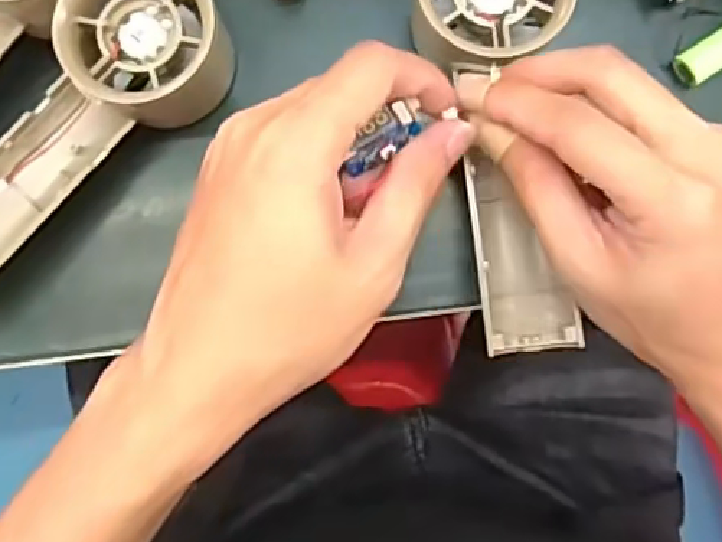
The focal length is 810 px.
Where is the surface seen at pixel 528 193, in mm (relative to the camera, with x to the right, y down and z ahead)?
(56, -27, 271)

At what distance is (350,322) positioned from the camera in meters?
0.247

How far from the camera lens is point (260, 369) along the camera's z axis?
24.1cm

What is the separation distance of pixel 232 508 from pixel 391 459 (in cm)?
9.5

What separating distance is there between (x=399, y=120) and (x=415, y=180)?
0.022 meters

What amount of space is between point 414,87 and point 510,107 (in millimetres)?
32

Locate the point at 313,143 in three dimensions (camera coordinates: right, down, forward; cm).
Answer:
(-1.3, -3.7, 22.7)

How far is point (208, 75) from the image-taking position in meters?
0.321

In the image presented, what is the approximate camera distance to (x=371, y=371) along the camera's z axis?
642 millimetres

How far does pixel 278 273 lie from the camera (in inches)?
9.07

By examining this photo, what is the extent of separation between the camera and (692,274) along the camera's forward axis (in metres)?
0.249

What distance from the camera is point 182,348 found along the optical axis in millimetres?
240

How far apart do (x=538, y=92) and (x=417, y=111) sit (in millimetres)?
40

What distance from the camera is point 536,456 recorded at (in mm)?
511

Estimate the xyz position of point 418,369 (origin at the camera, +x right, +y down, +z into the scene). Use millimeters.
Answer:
(45, 72, 655)

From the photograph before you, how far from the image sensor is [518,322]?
304 millimetres
